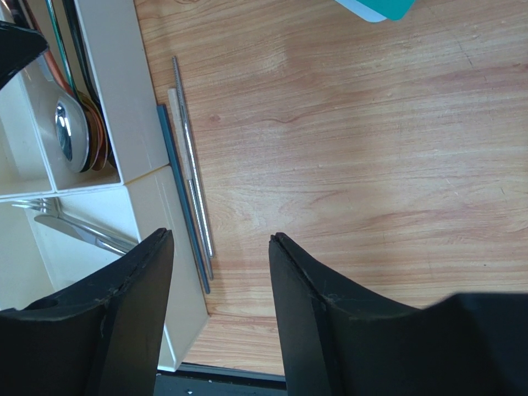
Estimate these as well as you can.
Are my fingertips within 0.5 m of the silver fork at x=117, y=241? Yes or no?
Yes
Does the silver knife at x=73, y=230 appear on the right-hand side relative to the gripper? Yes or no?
No
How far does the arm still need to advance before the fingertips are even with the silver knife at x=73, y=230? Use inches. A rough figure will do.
6 in
